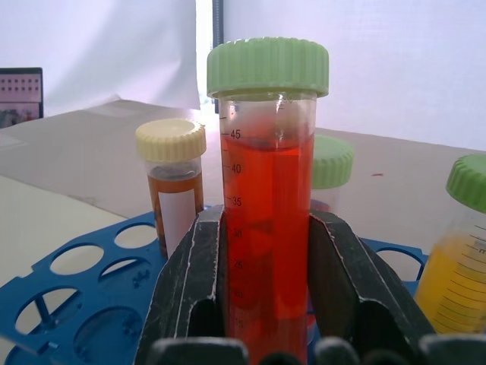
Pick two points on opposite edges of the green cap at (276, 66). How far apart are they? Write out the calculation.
Physical size ≈ 3.1 cm
Edge pixels: (207, 67), (328, 66)
Size in the image = √((328 − 207)² + (67 − 66)²) = 121 px
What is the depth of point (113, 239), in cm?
18.8
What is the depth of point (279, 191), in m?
0.077
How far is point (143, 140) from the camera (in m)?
0.148
